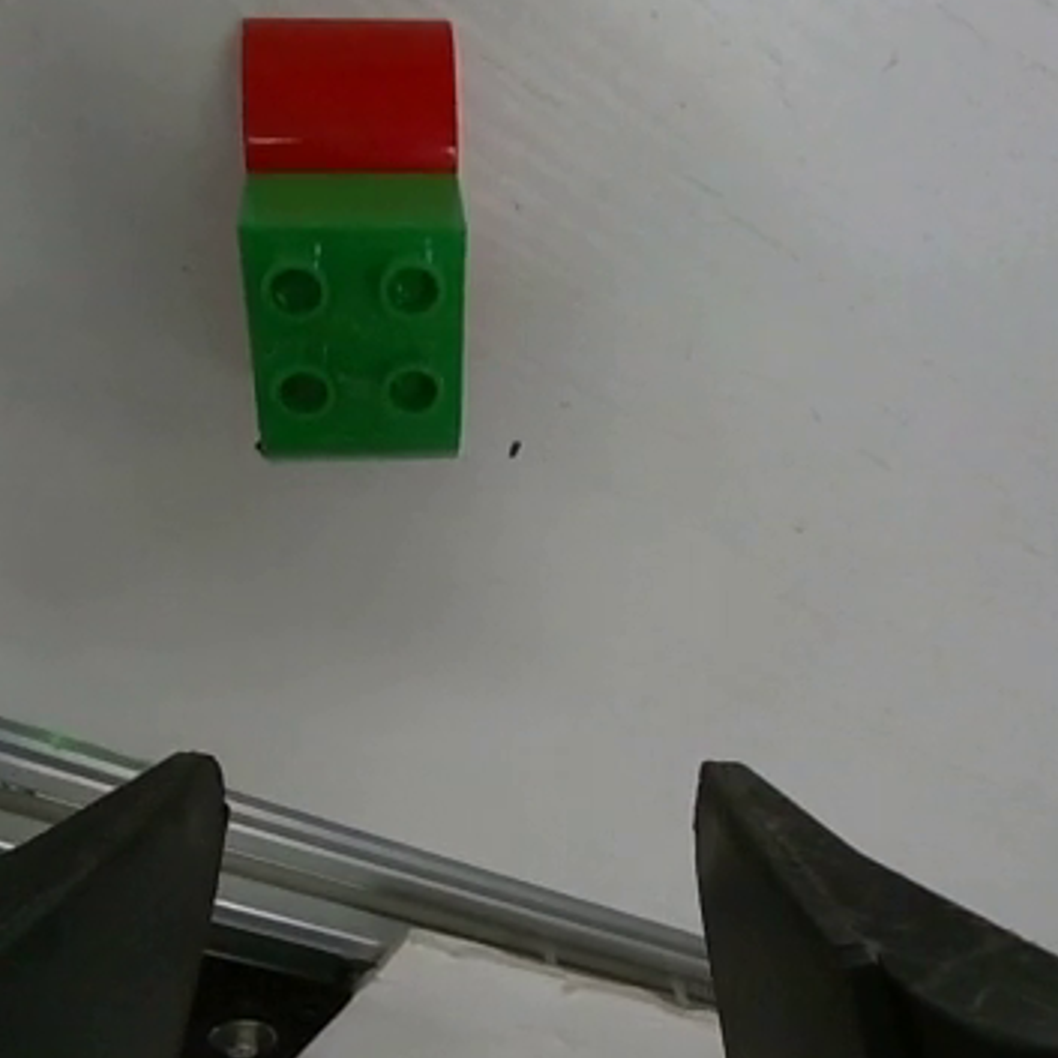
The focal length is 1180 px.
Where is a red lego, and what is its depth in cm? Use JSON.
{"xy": [346, 100], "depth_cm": 16.9}
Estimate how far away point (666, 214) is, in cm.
20.3
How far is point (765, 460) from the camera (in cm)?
24.1
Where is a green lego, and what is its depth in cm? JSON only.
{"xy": [355, 316], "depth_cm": 16.7}
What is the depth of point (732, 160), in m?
0.198
